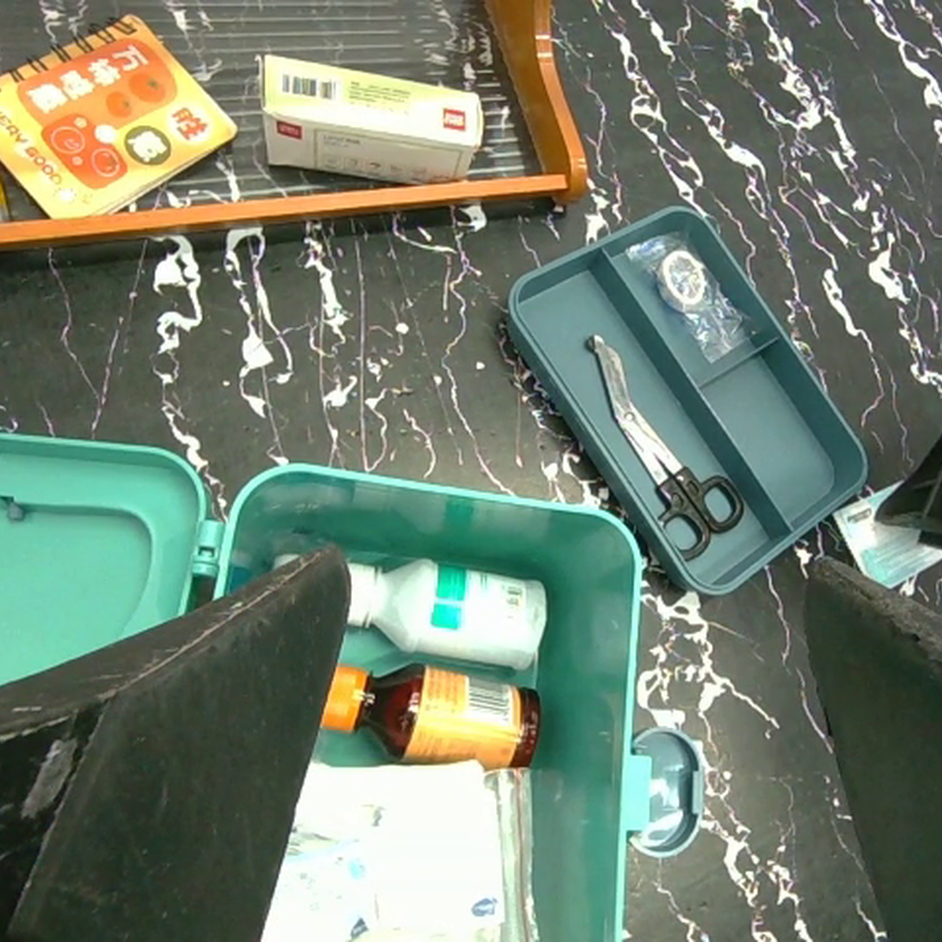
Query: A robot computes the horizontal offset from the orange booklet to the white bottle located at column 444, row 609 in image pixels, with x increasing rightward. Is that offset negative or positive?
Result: Positive
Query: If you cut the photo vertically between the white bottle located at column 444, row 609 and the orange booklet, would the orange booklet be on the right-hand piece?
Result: No
